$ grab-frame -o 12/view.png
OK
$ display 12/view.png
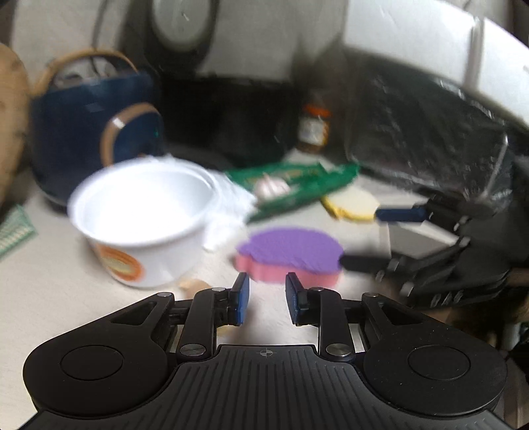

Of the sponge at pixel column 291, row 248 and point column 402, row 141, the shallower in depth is the sponge at pixel column 291, row 248.
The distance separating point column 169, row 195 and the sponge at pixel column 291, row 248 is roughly 0.153 m.
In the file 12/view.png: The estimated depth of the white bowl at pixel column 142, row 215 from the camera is 0.268 m.
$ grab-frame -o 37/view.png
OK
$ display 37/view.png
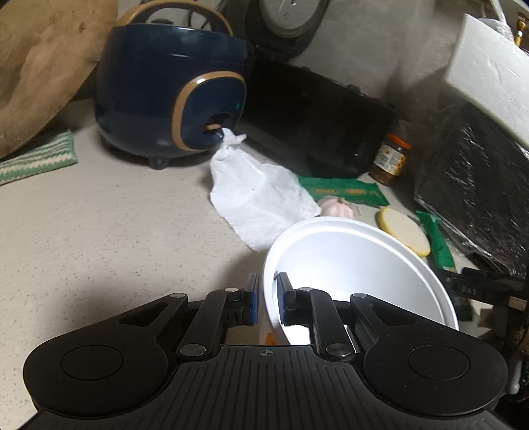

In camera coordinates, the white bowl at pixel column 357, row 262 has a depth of 0.203 m.
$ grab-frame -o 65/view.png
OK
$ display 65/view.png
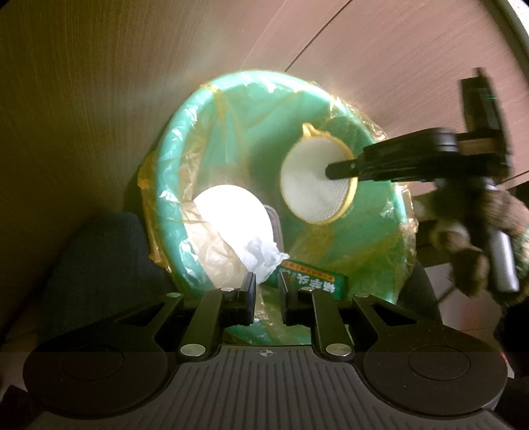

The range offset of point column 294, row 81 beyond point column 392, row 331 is 0.222 m.
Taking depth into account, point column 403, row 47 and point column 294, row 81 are 0.152 m apart.
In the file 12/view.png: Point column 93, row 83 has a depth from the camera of 0.195 m.
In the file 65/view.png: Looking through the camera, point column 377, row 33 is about 0.210 m away.
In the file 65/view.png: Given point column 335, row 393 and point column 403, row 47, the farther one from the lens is point column 403, row 47.
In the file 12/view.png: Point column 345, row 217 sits 0.364 m from the camera.
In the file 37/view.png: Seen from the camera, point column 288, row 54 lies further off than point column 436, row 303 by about 0.349 m.
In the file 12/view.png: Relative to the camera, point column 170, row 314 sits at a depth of 0.083 m.
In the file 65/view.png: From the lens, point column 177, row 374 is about 0.050 m away.
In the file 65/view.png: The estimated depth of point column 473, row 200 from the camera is 0.146 m.
